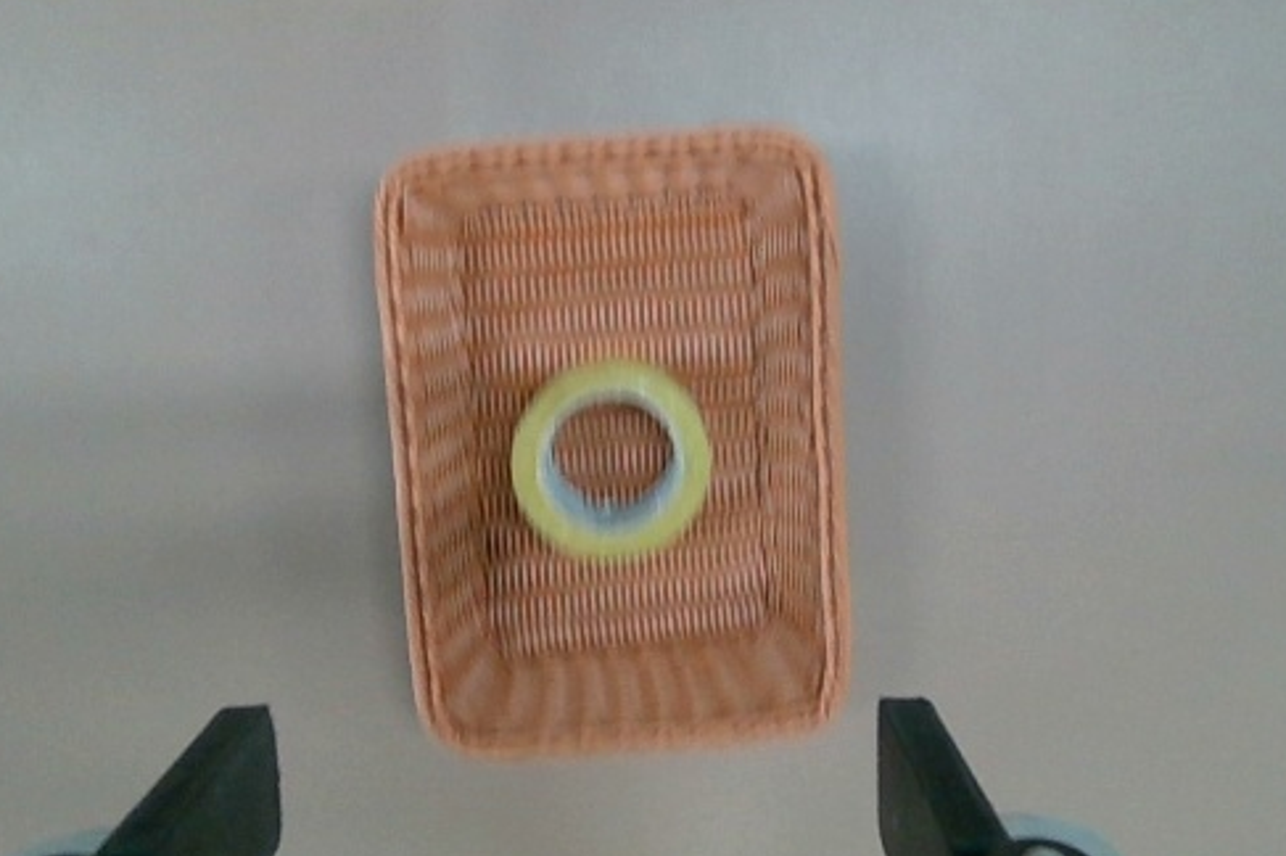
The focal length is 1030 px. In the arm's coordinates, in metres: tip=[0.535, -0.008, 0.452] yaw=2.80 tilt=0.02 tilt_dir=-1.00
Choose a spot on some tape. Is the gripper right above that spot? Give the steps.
Tape: pixel (616, 463)
Spot straight below the gripper: (631, 374)
Gap right in the image ~ -0.010 m
Gap up in the image ~ -0.056 m
Image right, in the arm's axes = (cos(yaw), sin(yaw)) = (cos(2.80), sin(2.80)) = (-0.942, 0.335)
Image up, in the arm's axes = (-sin(yaw), cos(yaw)) = (-0.335, -0.942)
Move = gap right * image right + gap up * image up = -0.010 * (-0.942, 0.335) + (-0.056) * (-0.335, -0.942) = (0.028, 0.049) m
Goal = tip + move = (0.535, -0.008) + (0.028, 0.049) = (0.563, 0.041) m
Length of the move = sqrt(0.028**2 + 0.049**2) = 0.056 m
Lined up (within 0.02 m)? 0.056 >= 0.02, so no
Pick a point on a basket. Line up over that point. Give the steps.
Basket: pixel (429, 503)
Spot straight below the gripper: (631, 374)
Gap right in the image ~ -0.113 m
Gap up in the image ~ -0.068 m
Image right, in the arm's axes = (cos(yaw), sin(yaw)) = (cos(2.80), sin(2.80)) = (-0.942, 0.335)
Image up, in the arm's axes = (-sin(yaw), cos(yaw)) = (-0.335, -0.942)
Move = gap right * image right + gap up * image up = -0.113 * (-0.942, 0.335) + (-0.068) * (-0.335, -0.942) = (0.129, 0.026) m
Goal = tip + move = (0.535, -0.008) + (0.129, 0.026) = (0.664, 0.018) m
Length of the move = sqrt(0.129**2 + 0.026**2) = 0.132 m
Already lined up (within 0.02 m)? 0.132 >= 0.02, so no
